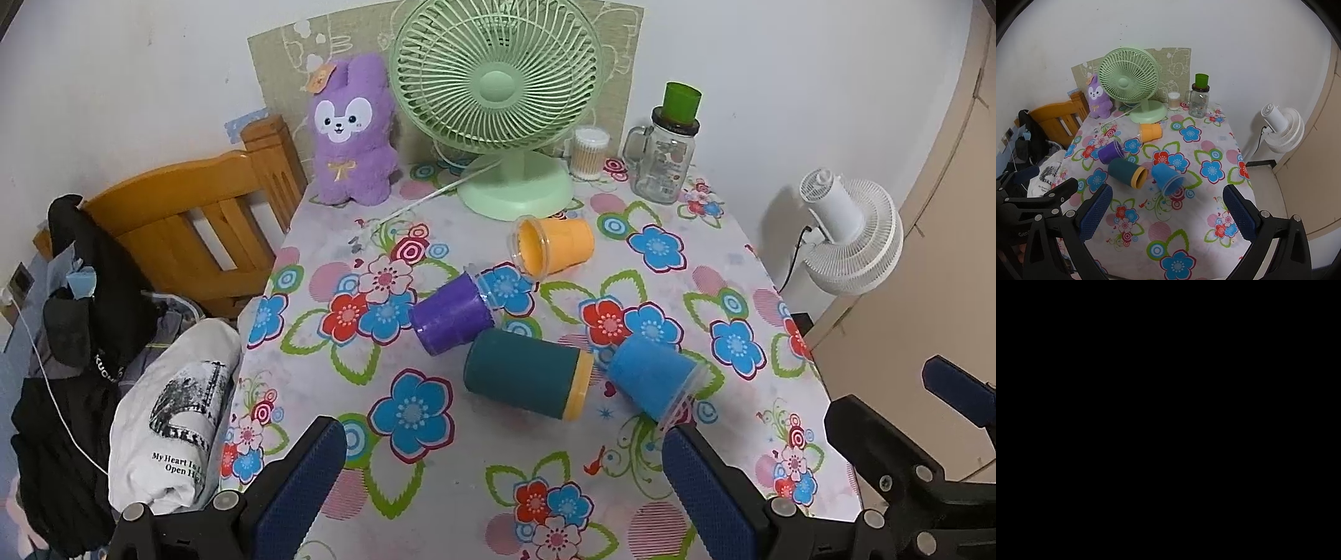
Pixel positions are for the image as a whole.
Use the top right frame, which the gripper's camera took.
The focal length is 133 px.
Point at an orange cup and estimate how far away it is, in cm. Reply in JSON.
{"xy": [1150, 131], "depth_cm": 45.0}
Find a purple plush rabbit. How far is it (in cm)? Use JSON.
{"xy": [1097, 97], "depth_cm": 52.9}
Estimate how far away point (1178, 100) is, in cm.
58.3
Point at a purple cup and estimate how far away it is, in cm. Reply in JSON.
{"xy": [1110, 152], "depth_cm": 39.0}
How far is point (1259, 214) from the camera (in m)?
0.062
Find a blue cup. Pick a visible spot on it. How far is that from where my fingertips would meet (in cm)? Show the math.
Where the fingertips would meet: pixel (1168, 183), depth ≈ 12.9 cm
Blue cup: pixel (1169, 178), depth ≈ 31.5 cm
Ahead = object depth - fingertip depth = 31.5 - 12.9 = 18.6 cm
Right of the fingertips ≈ 0.2 cm
Down from the fingertips ≈ 3.7 cm
Total distance = sqrt(ahead^2 + right^2 + down^2) = sqrt(18.6^2 + 0.2^2 + 3.7^2) = 19.0 cm
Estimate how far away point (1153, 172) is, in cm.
35.9
